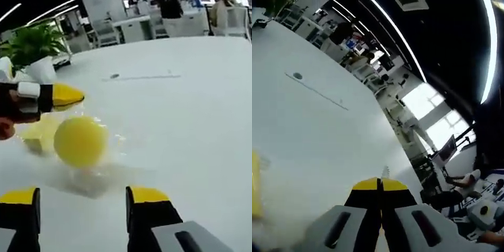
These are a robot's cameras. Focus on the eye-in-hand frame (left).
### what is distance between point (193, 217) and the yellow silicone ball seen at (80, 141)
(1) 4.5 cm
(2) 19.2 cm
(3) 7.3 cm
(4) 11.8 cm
(2)

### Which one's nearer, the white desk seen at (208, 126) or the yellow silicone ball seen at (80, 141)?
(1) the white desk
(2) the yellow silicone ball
(2)

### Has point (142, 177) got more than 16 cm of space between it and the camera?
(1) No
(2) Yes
(2)

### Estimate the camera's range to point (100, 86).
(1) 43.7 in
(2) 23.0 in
(2)

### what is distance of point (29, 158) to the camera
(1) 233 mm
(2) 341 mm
(2)

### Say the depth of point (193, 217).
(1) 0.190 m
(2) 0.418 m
(1)

